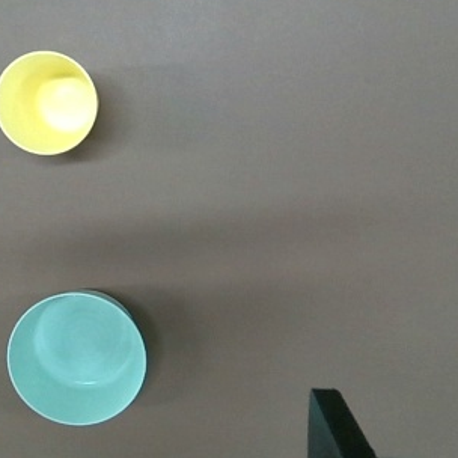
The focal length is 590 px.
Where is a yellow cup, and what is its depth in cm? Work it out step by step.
Position in the image: (45, 98)
Edge pixels: (45, 51), (45, 154)
Size in the image = 154 - 51 = 103 px
Real size ≈ 8.5 cm
Depth = focal length × real size / size in the image = 590 × 8.5 / 103 = 48.7 cm
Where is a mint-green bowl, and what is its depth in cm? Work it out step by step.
Position in the image: (76, 347)
Edge pixels: (15, 389), (138, 328)
Size in the image = √((138 - 15)² + (389 - 328)²) = 137 px
Real size ≈ 12.2 cm
Depth = focal length × real size / size in the image = 590 × 12.2 / 137 = 52.5 cm
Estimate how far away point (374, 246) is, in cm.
53.5
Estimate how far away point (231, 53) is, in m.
0.508
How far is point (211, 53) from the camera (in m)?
0.508
